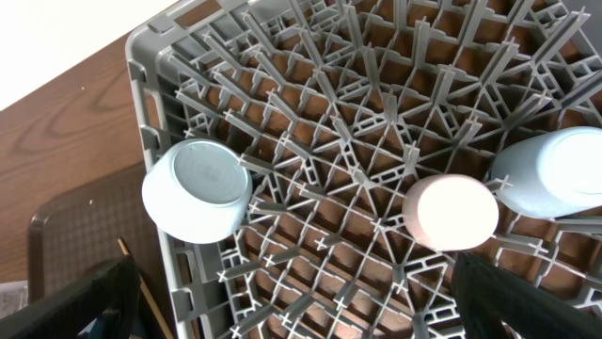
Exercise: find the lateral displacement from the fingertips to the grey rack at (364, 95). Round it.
right: 0.08 m
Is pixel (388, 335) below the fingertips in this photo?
yep
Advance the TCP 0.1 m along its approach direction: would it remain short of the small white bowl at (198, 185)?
yep
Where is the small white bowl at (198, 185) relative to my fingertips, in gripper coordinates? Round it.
left: 0.10 m; down: 0.07 m; forward: 0.19 m
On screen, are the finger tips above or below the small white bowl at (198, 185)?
below
